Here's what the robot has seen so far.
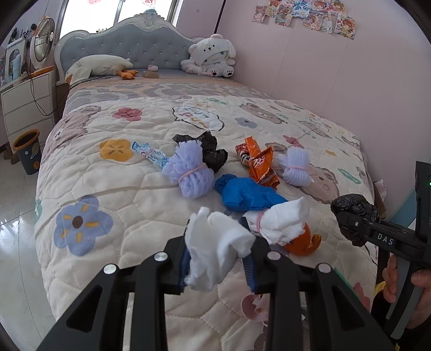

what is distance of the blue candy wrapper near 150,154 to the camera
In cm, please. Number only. 26.6
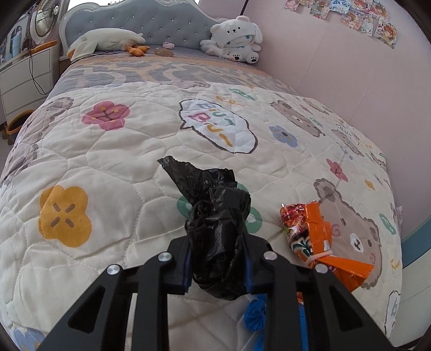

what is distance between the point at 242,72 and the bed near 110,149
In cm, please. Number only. 125.9
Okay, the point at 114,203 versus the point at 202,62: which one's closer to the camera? point at 114,203
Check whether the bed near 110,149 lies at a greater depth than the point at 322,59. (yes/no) No.
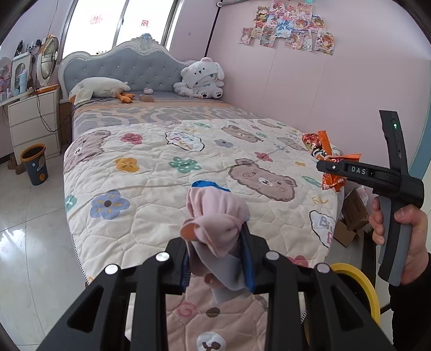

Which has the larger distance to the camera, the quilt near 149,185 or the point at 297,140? point at 297,140
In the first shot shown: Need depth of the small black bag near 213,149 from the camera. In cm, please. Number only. 26.9
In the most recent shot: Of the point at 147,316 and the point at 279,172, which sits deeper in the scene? point at 279,172
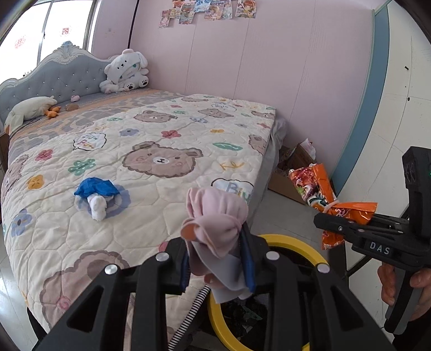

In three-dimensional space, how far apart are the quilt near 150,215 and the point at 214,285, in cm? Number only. 24.3
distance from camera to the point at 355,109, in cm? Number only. 109.4
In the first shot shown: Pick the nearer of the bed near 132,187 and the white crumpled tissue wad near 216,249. white crumpled tissue wad
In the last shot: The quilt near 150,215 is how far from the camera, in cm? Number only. 30.0
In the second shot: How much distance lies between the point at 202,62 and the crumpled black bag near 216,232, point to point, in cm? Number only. 127.6
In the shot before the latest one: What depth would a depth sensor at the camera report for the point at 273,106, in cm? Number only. 178.8
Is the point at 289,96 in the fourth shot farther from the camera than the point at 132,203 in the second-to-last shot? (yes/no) Yes.
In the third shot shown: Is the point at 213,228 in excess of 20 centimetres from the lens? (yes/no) No.
